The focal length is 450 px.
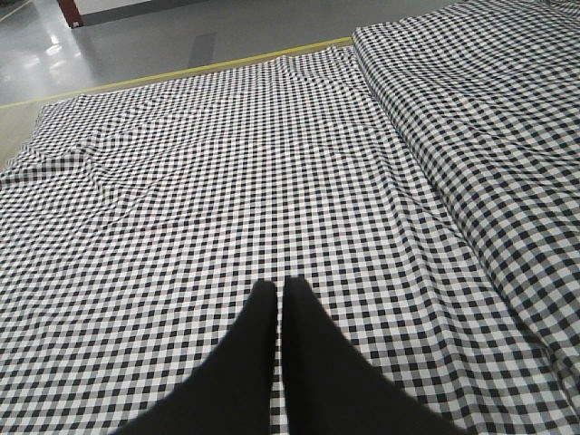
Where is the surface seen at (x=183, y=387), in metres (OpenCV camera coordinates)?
(-0.015, 0.029, 0.069)

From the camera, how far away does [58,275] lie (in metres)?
0.795

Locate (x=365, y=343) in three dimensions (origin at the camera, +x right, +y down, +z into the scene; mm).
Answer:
(108, 184, 571)

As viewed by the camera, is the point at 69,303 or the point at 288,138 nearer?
the point at 69,303

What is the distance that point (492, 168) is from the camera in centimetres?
67.4

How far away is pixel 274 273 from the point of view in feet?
2.288

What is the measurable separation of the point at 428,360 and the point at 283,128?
0.664 meters

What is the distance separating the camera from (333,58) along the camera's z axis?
4.436 feet

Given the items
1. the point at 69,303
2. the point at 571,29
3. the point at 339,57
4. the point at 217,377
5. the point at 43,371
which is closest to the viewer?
the point at 217,377

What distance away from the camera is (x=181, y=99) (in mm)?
1332

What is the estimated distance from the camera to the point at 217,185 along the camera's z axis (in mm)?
925

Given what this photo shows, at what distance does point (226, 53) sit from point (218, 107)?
2135mm

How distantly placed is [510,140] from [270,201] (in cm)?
41.9

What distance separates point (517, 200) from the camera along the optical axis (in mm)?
607

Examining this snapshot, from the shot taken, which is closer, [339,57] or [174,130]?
[174,130]

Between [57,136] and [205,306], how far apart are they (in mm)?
876

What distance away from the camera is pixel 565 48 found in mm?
911

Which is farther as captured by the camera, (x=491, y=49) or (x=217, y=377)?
(x=491, y=49)

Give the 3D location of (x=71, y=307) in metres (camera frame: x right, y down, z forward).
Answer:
(-0.337, 0.176, 0.726)

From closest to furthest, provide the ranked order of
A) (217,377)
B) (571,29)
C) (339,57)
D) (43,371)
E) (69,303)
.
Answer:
(217,377), (43,371), (69,303), (571,29), (339,57)

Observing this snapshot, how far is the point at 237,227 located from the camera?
803mm

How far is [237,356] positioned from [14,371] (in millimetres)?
714

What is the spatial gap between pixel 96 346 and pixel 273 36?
298.1 cm
